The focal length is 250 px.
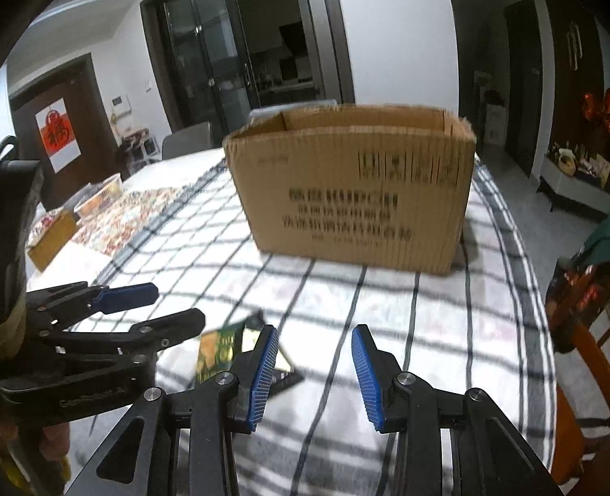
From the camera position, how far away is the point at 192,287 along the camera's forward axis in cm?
30.0

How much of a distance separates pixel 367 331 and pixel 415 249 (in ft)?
0.481

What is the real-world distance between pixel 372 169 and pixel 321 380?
17.9cm

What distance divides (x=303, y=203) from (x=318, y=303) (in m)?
0.101

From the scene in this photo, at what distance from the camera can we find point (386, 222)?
0.725 feet

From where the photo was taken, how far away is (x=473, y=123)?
2451 mm

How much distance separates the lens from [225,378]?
0.074 metres

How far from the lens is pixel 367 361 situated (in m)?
0.088

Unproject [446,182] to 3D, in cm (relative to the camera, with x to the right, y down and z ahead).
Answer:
(11.1, -5.4, 17.1)

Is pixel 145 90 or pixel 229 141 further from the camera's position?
pixel 145 90

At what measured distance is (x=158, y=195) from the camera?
628 mm

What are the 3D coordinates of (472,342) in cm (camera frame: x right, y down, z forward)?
(15.2, 8.3, 17.6)

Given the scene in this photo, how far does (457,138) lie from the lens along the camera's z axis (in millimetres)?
145

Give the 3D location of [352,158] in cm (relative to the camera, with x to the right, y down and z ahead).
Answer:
(3.8, -7.3, 19.0)

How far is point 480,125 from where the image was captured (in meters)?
2.363

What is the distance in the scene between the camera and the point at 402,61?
972 mm

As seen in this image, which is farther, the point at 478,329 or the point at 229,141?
the point at 229,141

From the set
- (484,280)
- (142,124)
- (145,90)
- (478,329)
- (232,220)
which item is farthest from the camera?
(142,124)

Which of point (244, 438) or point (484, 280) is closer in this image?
point (244, 438)

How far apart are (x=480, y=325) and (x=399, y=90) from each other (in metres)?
1.355

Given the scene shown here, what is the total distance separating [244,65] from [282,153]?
66.98 inches

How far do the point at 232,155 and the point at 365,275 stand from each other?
0.622ft

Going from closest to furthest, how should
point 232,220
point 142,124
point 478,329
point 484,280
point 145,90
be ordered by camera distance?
point 478,329
point 484,280
point 232,220
point 145,90
point 142,124
